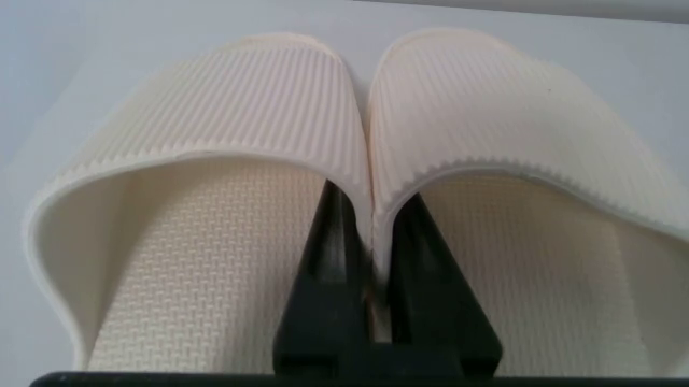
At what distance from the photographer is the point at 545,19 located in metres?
0.176

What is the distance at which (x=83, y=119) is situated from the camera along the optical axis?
204mm

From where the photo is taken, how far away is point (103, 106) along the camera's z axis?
20.6cm

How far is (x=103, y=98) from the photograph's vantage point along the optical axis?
0.206m

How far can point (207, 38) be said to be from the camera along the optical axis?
186mm

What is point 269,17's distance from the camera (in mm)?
180

